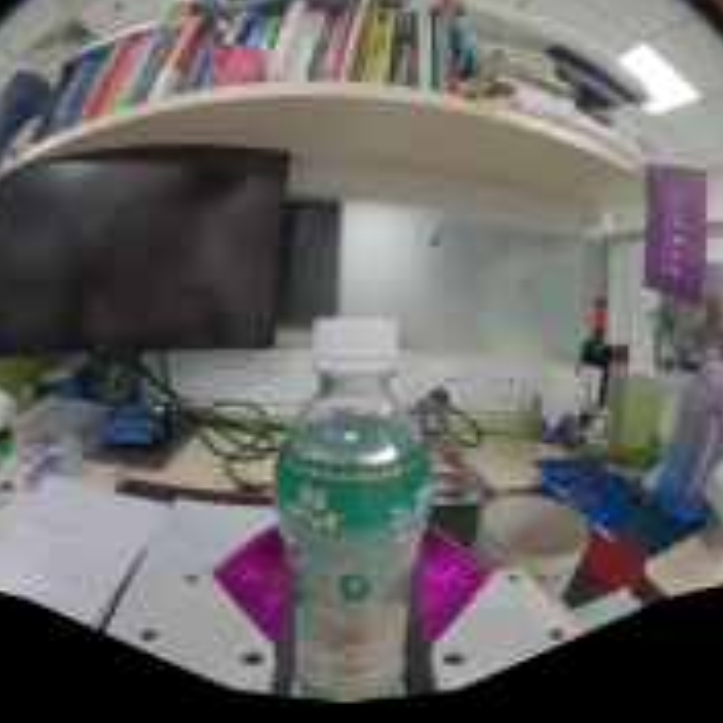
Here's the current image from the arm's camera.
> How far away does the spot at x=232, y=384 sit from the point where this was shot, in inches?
23.4 inches, roughly.
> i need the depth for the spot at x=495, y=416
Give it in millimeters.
633 millimeters.
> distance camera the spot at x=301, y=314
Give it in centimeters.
Around 61.0 centimeters.
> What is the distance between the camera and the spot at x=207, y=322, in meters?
Around 0.500 meters.
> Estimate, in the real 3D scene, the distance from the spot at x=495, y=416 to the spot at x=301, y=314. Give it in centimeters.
Approximately 39.7 centimeters.
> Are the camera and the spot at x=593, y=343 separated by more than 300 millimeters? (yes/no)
yes
